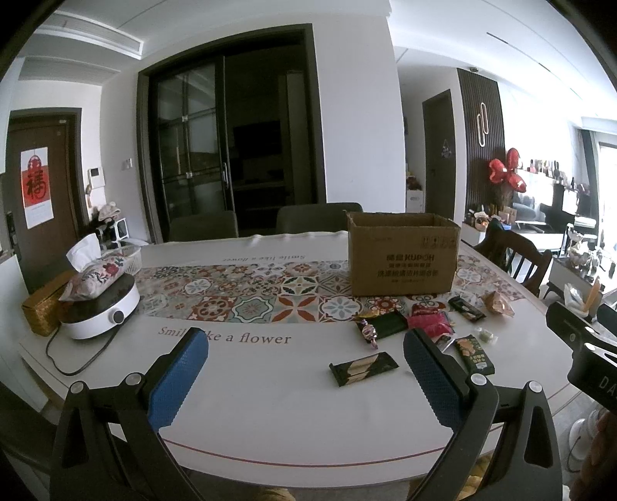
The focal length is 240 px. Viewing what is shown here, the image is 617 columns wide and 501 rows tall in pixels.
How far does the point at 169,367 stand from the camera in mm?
71

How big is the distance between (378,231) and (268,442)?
38.3cm

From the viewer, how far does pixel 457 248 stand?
16.38 inches

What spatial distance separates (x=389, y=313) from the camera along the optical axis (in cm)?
40.7

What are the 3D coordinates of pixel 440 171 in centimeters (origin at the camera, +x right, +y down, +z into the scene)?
(196.6, -131.7, 287.2)

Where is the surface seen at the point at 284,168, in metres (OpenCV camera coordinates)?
(-0.171, -0.740, 1.772)

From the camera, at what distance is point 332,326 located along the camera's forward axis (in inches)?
16.06

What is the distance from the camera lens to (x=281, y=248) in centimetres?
82.0

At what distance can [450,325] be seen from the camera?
0.359 metres

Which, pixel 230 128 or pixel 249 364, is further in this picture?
pixel 230 128

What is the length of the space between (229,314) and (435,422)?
0.412m

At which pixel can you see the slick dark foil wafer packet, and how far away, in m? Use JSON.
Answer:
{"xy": [363, 368], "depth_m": 0.300}

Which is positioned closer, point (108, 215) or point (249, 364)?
point (249, 364)

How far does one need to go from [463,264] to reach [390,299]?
316 millimetres

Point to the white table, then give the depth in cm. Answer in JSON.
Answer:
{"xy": [270, 416], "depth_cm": 24.5}

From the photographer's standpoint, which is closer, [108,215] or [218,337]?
[218,337]

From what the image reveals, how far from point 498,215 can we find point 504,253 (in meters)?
2.203

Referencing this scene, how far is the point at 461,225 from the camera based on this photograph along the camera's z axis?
245.9cm

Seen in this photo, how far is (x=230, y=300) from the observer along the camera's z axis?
0.512 metres
